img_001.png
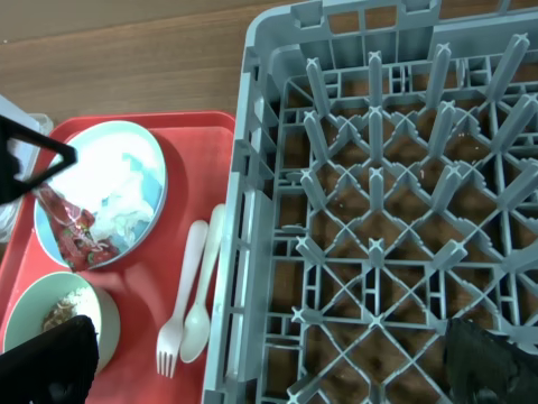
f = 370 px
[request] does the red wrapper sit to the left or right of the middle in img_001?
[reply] Left.
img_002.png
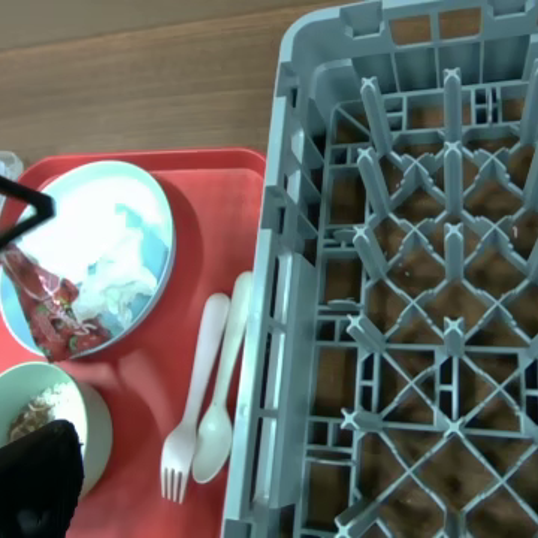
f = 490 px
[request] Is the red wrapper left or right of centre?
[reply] Left.
